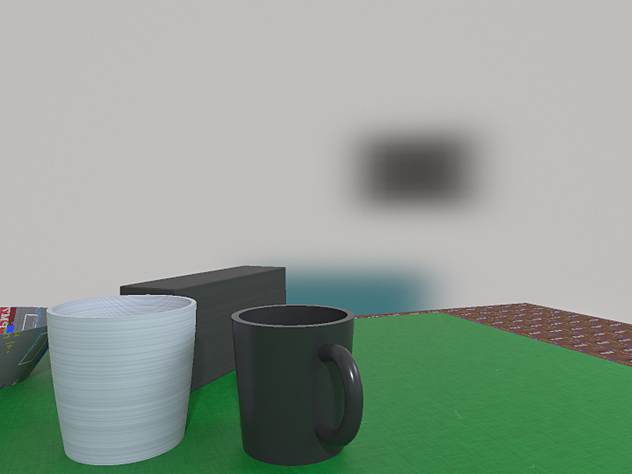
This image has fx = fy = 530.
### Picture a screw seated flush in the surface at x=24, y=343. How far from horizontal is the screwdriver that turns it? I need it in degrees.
31 degrees

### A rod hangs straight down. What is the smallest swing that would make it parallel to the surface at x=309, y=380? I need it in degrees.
4 degrees

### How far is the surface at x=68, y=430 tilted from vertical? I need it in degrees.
8 degrees

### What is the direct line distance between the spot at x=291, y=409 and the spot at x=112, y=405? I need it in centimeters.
10 cm

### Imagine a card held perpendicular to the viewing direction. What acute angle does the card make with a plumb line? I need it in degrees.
2 degrees

